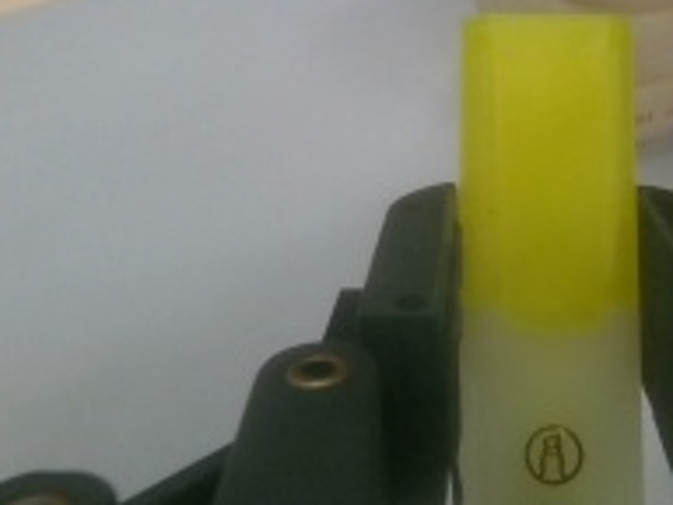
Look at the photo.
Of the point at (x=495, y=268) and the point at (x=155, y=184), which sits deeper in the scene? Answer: the point at (x=155, y=184)
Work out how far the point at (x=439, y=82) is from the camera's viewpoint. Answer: approximately 33cm
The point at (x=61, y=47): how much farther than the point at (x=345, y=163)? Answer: approximately 6cm
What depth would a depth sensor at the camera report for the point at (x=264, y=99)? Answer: approximately 32cm
